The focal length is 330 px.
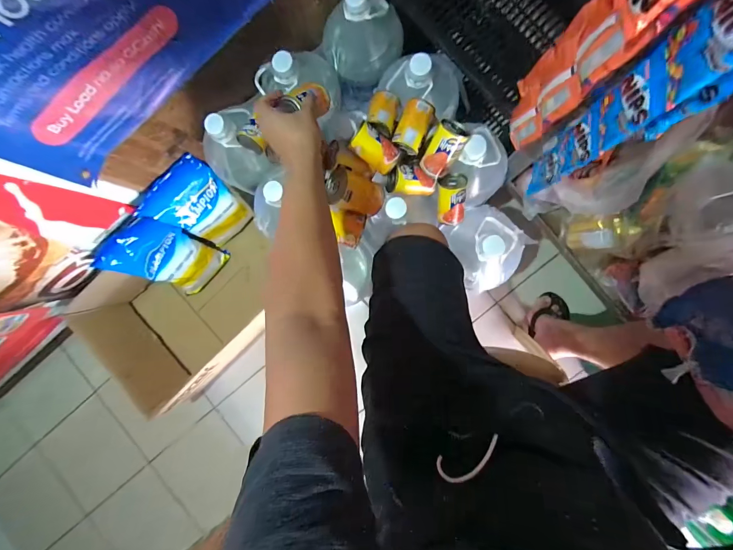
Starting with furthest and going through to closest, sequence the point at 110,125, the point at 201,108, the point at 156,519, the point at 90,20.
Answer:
1. the point at 156,519
2. the point at 201,108
3. the point at 110,125
4. the point at 90,20

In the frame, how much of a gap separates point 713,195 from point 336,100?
0.69m

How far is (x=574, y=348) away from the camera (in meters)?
0.74

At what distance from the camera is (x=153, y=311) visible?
110.1cm

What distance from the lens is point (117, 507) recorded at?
1114mm

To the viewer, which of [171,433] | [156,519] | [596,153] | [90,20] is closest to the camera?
[596,153]

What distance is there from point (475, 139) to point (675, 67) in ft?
1.12

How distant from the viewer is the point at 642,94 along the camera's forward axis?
283 millimetres

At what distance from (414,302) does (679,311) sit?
331 mm

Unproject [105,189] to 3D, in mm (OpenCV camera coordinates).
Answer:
(-547, -179, 699)

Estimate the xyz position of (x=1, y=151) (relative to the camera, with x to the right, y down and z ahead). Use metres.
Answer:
(-0.542, -0.182, 0.494)

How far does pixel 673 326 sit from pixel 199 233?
103.0 cm

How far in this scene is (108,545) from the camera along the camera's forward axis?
1.17m

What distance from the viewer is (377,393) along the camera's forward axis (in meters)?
0.47

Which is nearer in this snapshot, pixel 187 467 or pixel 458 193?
pixel 458 193

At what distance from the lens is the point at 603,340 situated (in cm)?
69.1

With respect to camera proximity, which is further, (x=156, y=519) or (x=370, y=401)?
(x=156, y=519)

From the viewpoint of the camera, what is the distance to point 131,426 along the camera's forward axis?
40.02 inches

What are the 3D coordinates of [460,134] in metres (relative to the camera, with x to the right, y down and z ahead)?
(0.158, -0.236, 0.560)

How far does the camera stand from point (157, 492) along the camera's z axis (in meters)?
1.14

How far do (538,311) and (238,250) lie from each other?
0.93m

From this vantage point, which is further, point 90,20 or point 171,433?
point 171,433

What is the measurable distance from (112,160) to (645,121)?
79.9 centimetres
